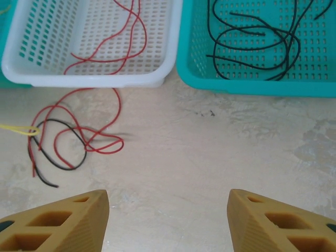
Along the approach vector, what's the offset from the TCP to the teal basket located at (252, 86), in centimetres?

The teal basket located at (252, 86) is 15.5 cm ahead.

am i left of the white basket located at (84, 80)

nope

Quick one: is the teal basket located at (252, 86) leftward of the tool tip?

nope

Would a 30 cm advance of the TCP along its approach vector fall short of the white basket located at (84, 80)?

nope

